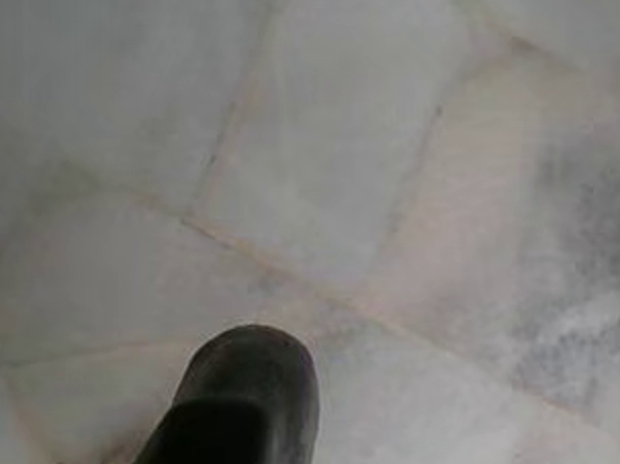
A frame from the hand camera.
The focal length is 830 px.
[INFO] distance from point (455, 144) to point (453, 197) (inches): 1.6
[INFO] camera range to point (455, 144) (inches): 25.5
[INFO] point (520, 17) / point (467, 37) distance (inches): 1.8
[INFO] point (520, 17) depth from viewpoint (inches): 26.0
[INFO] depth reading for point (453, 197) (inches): 25.3
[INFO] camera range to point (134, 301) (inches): 24.8
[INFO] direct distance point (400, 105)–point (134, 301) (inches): 9.9
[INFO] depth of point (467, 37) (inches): 25.9
